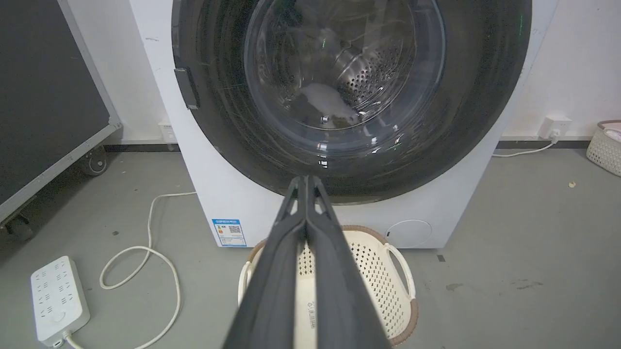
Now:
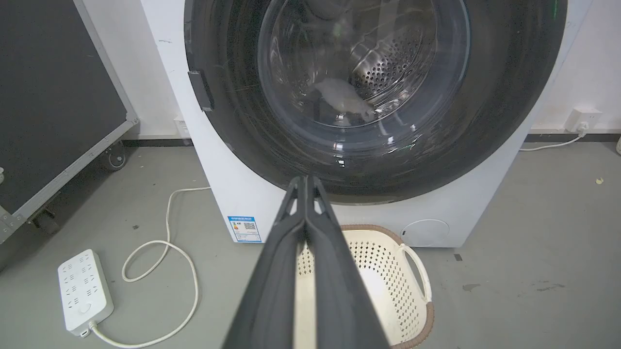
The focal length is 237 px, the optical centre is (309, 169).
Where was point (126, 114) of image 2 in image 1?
[109, 118]
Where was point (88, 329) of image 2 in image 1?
[62, 339]
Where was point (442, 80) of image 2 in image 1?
[421, 84]
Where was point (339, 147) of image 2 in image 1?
[323, 147]
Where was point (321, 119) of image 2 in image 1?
[306, 122]
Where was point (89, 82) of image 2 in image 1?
[71, 84]
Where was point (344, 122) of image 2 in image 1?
[329, 124]
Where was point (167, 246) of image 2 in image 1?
[148, 252]
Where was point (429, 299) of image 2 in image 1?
[413, 297]
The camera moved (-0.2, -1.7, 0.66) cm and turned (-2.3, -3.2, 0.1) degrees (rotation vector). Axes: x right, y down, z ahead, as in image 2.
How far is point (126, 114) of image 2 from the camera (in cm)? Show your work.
In image 1: (109, 118)
Lens distortion: too large to triangulate
Depth by eye: about 102.7 cm
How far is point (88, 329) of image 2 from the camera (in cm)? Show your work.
In image 1: (62, 339)
Lens distortion: too large to triangulate
Depth by eye: about 52.6 cm
